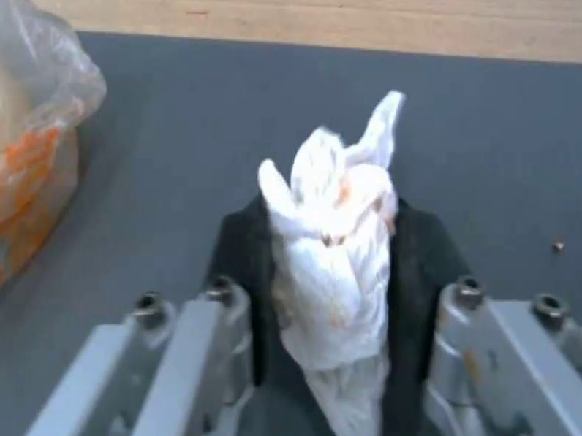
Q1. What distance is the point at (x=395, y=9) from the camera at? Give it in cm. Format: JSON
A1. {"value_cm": 18.7}

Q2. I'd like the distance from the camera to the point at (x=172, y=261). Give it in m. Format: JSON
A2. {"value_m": 0.113}

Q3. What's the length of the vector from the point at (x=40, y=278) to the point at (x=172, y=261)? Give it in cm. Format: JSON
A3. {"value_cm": 4.0}

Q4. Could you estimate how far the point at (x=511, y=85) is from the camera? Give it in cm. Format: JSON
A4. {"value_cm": 15.6}

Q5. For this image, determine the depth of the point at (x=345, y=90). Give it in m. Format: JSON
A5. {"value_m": 0.153}

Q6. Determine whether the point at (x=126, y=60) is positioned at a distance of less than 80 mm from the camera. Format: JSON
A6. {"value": false}

